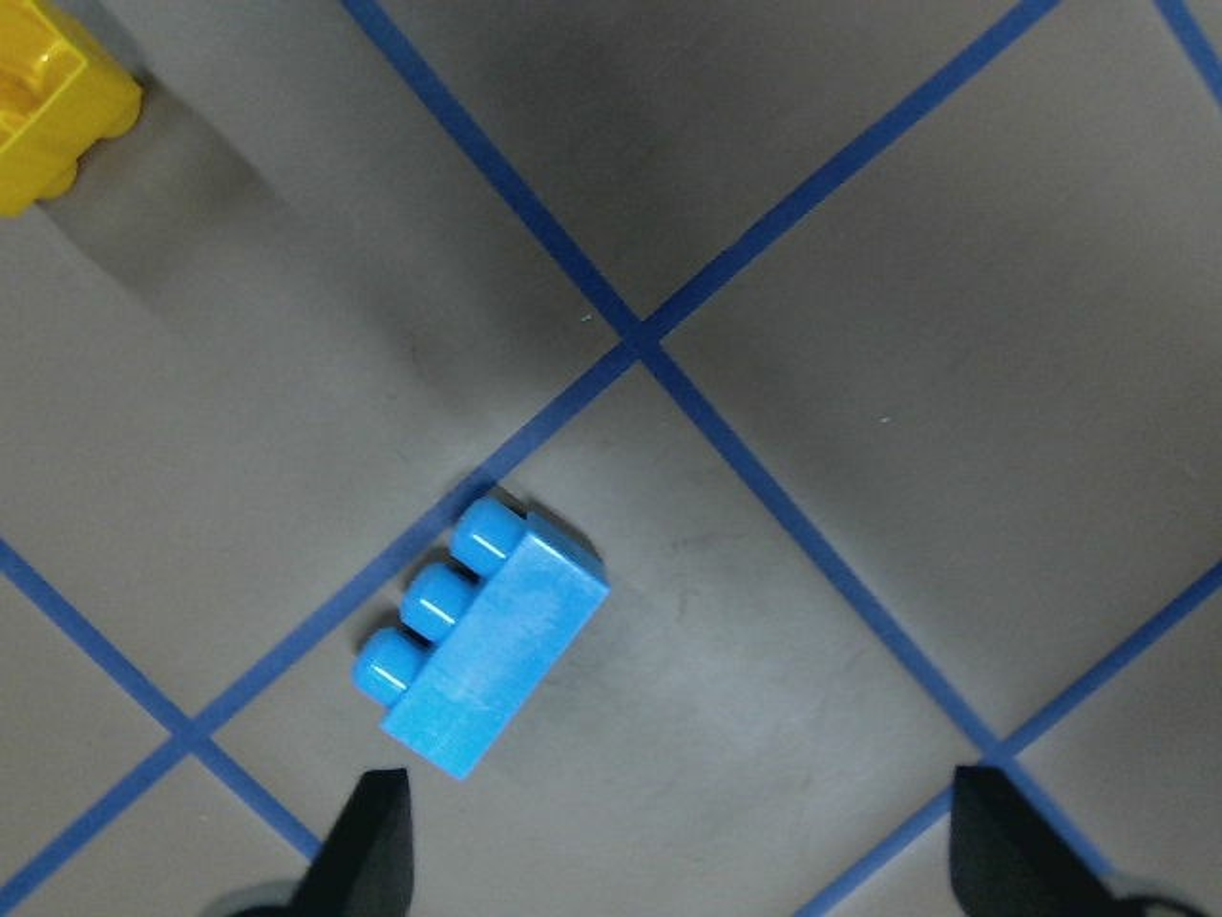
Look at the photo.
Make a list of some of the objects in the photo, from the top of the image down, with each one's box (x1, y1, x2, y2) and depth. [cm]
- yellow toy block: [0, 0, 141, 216], 26.0 cm
- blue toy block: [353, 499, 609, 779], 32.0 cm

